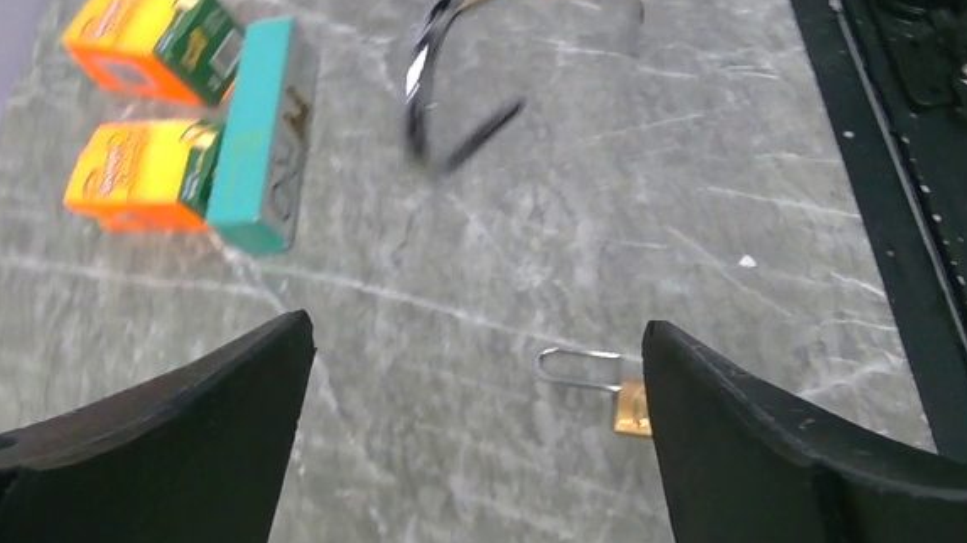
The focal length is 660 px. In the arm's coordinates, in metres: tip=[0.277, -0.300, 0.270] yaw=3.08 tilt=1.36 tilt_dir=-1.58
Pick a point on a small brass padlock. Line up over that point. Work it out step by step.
Small brass padlock: at (630, 397)
Where the gripper would land: (600, 492)
Error right in the image ~ 0.021 m
Error up in the image ~ 0.050 m
Image right, in the arm's axes = (cos(yaw), sin(yaw)) = (cos(3.08), sin(3.08)) = (-0.998, 0.062)
Image up, in the arm's axes = (-sin(yaw), cos(yaw)) = (-0.062, -0.998)
Move = error right * image right + error up * image up = 0.021 * (-0.998, 0.062) + 0.050 * (-0.062, -0.998) = (-0.024, -0.049) m
Target = tip + move = (0.277, -0.300) + (-0.024, -0.049) = (0.253, -0.349) m
Distance to move = sqrt((-0.024)**2 + (-0.049)**2) = 0.055 m
Already lined up (within 0.02 m)? 0.055 >= 0.02, so no
